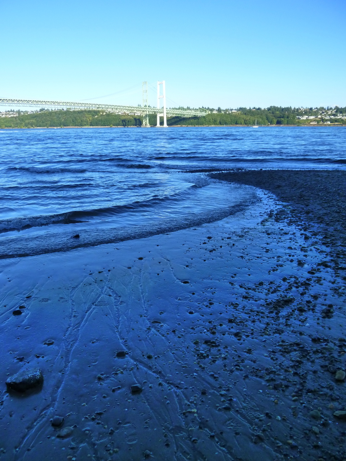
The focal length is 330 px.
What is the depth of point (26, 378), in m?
2.140
